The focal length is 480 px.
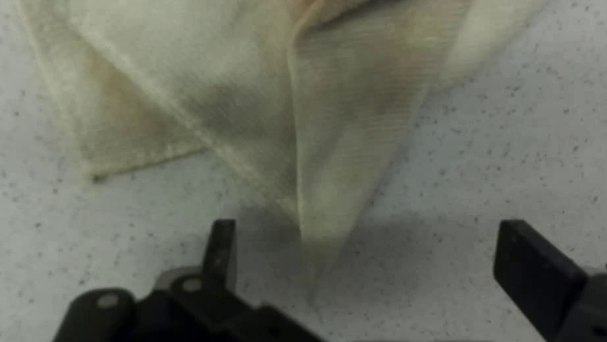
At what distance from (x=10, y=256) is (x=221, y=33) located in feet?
0.340

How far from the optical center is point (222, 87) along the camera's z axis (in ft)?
0.510

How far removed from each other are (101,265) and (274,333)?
10.5cm

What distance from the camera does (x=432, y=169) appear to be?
0.651 feet

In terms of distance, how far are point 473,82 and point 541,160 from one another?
0.183ft

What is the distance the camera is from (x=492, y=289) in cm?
24.1

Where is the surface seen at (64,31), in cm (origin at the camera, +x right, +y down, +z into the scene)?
(-6.8, -4.0, 13.3)

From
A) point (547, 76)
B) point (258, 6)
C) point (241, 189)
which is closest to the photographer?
point (258, 6)

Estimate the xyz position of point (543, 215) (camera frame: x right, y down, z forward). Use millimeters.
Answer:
(110, 20, 231)

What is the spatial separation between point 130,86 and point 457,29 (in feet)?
0.373

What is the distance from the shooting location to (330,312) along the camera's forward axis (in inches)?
8.45

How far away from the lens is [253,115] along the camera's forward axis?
6.42 inches

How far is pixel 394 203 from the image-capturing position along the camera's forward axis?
0.200 meters

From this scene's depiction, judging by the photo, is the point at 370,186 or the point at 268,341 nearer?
the point at 268,341

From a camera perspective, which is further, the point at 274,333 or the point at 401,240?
the point at 401,240

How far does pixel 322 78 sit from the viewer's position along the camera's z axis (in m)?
0.165

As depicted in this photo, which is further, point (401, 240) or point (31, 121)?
point (401, 240)

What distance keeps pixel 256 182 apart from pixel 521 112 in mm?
111

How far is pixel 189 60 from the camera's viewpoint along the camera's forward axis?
0.148 meters

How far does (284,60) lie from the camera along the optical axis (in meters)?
0.159

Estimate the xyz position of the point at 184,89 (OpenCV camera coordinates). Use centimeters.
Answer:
(-3.8, -2.6, 15.1)

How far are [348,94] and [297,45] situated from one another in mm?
26

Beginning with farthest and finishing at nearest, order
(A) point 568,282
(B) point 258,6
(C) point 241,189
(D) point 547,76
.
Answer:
1. (D) point 547,76
2. (C) point 241,189
3. (B) point 258,6
4. (A) point 568,282
